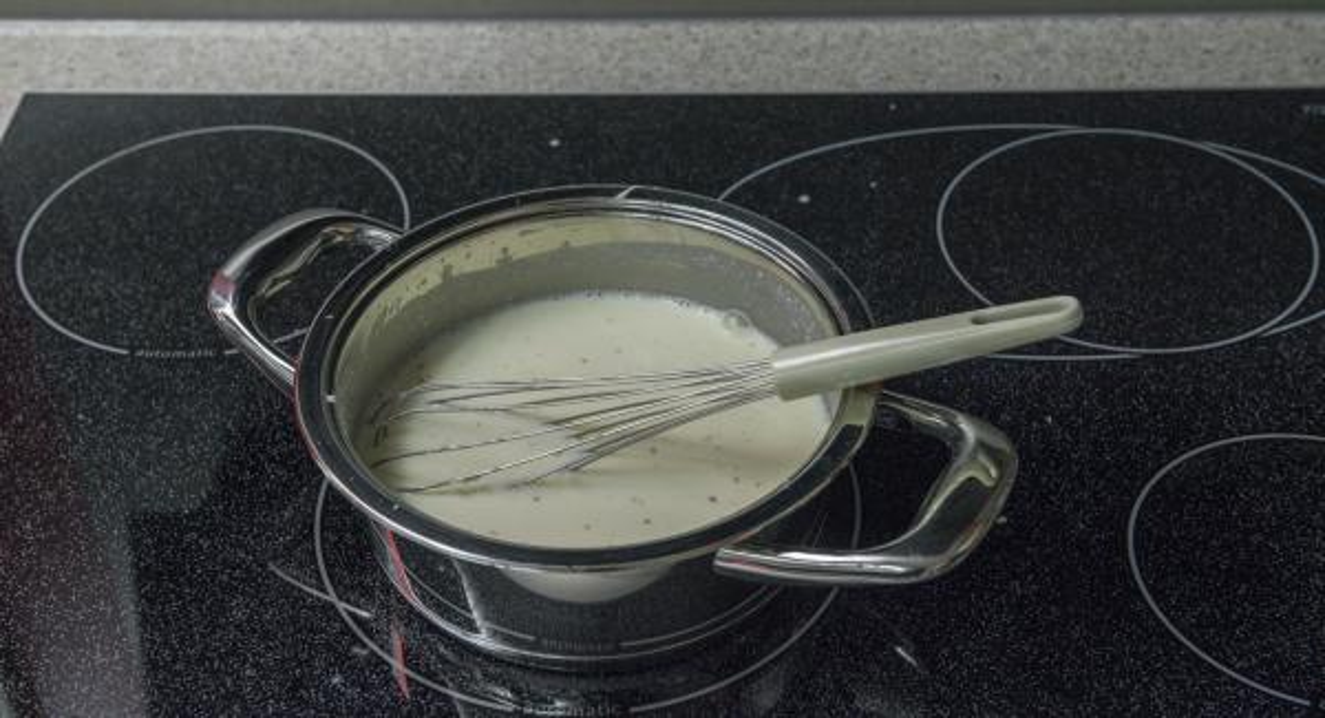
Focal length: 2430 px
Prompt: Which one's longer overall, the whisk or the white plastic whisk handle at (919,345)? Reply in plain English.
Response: It'd be the whisk.

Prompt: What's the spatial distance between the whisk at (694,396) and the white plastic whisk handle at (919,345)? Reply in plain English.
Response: About 8.9 centimetres.

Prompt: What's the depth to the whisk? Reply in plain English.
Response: 87.5 centimetres, roughly.

